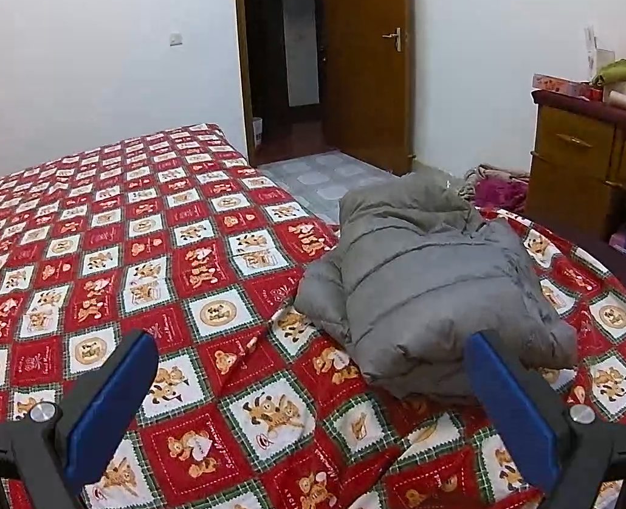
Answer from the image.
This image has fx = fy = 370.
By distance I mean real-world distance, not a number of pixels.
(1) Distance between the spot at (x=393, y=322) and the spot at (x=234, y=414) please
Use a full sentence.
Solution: The distance separating the spot at (x=393, y=322) and the spot at (x=234, y=414) is roughly 0.191 m.
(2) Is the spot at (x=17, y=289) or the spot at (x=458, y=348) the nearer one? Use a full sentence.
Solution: The nearer to the camera, of the spot at (x=17, y=289) and the spot at (x=458, y=348), is the spot at (x=458, y=348).
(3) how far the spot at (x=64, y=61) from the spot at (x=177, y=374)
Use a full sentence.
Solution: The straight-line distance between the spot at (x=64, y=61) and the spot at (x=177, y=374) is 2.217 m.
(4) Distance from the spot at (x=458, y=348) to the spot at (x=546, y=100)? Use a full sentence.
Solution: The estimated distance from the spot at (x=458, y=348) to the spot at (x=546, y=100) is 0.993 m.
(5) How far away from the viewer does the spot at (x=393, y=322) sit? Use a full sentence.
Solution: The spot at (x=393, y=322) has a depth from the camera of 0.316 m.
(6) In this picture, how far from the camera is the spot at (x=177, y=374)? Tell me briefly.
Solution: The camera depth at the spot at (x=177, y=374) is 0.400 m.
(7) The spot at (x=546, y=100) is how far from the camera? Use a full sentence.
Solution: The distance between the lens and the spot at (x=546, y=100) is 0.894 m.
